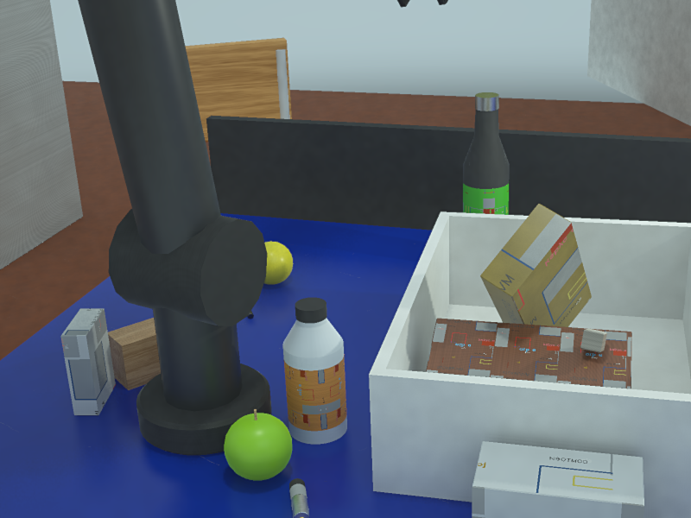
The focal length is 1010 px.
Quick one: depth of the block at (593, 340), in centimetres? 95.1
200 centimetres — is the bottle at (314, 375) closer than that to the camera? Yes
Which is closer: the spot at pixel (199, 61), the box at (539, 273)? box at (539, 273)
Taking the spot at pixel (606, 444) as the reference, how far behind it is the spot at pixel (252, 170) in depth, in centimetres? 82.3
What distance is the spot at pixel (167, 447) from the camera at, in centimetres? 97.6
